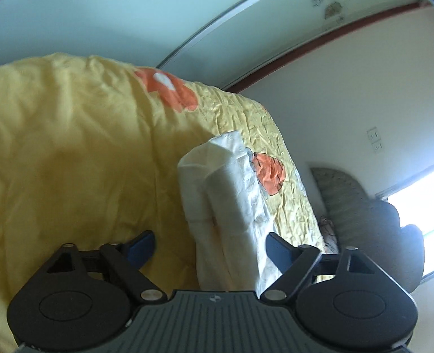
### depth from camera for the spot at pixel <387, 230>
Answer in m. Leave out the unit.
1.18

### depth from camera for the spot at pixel <151, 322>
Answer in m. Leave out the unit.
0.05

### depth from camera for the yellow bedspread seen at <75, 153>
Answer in m. Leave out the unit.
0.11

### depth from camera for the spot at pixel <84, 191>
Answer in m. Leave out the unit.
0.11

### depth from camera for the spot at pixel <340, 229>
Answer in m. Leave out the unit.
1.36

